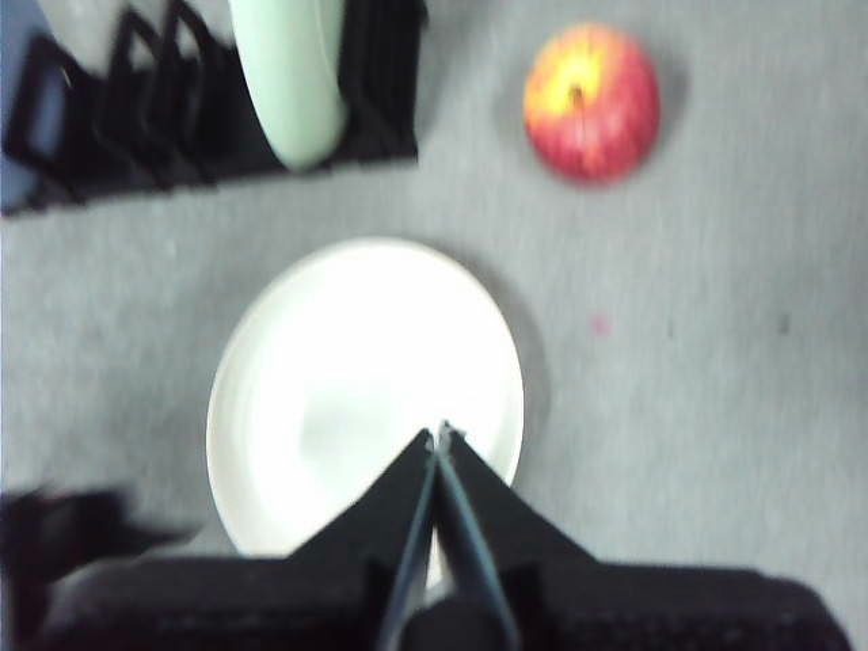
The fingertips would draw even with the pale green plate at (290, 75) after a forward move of nine inches.
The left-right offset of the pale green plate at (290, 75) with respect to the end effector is three inches left.
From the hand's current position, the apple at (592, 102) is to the right.
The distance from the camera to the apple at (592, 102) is twelve inches.
